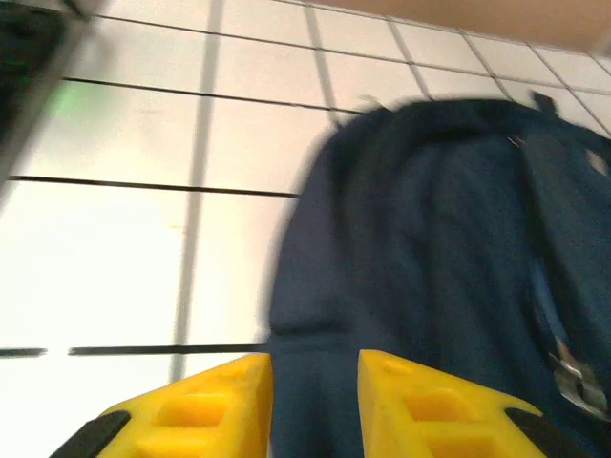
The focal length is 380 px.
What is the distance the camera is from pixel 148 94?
0.276 metres

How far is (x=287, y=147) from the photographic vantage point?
27.1cm

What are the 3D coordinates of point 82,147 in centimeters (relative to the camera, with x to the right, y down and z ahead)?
(-13.9, -5.3, 23.3)

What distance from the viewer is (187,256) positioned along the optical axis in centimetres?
20.1

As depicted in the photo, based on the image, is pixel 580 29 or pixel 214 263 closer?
pixel 214 263

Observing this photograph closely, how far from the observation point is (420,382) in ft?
0.237

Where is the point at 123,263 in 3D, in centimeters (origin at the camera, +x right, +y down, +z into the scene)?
(-9.2, 1.6, 19.0)

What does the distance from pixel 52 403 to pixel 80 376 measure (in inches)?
0.50

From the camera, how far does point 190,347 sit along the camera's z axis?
172mm

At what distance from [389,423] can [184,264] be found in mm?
158

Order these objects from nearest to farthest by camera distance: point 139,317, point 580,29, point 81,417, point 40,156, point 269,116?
point 81,417 → point 139,317 → point 40,156 → point 269,116 → point 580,29

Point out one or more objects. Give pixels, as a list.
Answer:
- backpack [449,248]

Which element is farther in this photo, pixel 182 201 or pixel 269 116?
pixel 269 116

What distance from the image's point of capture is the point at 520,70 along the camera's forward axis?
17.28 inches

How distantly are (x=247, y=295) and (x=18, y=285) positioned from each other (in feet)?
0.346

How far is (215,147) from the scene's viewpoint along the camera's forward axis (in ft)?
0.839

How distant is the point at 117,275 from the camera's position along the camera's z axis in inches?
7.33

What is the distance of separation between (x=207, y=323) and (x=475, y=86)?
0.365 m
